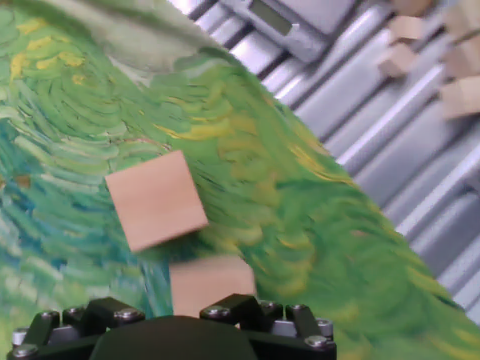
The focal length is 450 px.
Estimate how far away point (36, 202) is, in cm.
38.2
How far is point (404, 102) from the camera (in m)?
0.413
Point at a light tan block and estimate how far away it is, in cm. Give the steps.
Position in the image: (398, 59)
Edge pixels: (387, 52), (409, 71)
Size in pixels = sqrt((409 - 387)^2 + (71 - 52)^2) = 29 px
True size: about 2.5 cm
Distance = focal length * true size / size in pixels = 450 * 2.5 / 29 = 38.8 cm
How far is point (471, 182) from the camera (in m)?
0.411
